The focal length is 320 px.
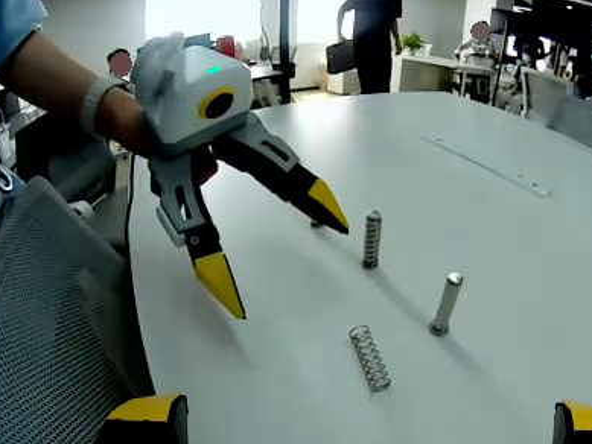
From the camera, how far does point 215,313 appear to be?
0.268 metres

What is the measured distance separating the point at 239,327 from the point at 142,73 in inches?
8.02

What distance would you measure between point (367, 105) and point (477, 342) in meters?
0.782

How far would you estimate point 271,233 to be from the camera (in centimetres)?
36.2

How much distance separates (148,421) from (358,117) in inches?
30.08

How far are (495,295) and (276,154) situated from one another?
0.771 feet

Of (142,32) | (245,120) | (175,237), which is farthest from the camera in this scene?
(142,32)

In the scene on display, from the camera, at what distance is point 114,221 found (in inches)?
47.92

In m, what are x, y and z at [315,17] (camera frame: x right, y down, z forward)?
(0.133, -2.910, 3.937)

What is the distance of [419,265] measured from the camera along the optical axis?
0.979ft

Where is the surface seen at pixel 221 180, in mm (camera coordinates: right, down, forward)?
(-117, -65, 493)

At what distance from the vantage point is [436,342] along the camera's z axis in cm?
22.0

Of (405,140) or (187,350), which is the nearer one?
(187,350)

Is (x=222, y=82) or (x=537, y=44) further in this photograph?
(x=537, y=44)

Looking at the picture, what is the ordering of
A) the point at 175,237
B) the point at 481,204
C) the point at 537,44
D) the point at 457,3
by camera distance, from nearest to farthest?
the point at 175,237 < the point at 481,204 < the point at 537,44 < the point at 457,3

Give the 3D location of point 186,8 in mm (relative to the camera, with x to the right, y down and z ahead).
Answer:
(-1516, -2674, 3269)

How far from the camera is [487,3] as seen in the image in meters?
3.323

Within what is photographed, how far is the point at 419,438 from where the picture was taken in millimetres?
159

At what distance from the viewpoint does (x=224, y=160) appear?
26.4 cm

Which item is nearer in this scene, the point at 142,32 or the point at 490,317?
the point at 490,317

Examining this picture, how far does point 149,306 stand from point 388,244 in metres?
0.251

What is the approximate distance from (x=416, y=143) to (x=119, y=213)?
122.1cm

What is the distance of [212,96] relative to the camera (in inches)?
7.60
